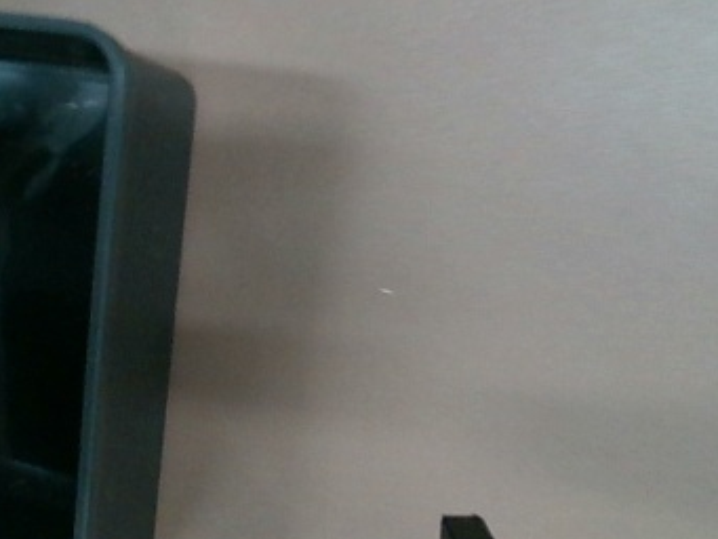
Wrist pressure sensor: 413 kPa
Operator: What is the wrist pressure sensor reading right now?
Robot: 413 kPa
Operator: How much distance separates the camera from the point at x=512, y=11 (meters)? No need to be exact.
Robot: around 0.29 m
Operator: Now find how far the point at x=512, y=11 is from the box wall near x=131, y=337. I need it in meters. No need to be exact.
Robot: around 0.17 m
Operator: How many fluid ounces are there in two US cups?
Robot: 16 fluid ounces
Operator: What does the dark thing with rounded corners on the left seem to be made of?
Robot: Probably plastic
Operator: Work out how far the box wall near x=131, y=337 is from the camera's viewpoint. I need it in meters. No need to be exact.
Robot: around 0.26 m
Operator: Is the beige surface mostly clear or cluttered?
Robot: It is mostly clear, with just a tiny pale speck near the middle.
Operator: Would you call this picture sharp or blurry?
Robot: Blurry
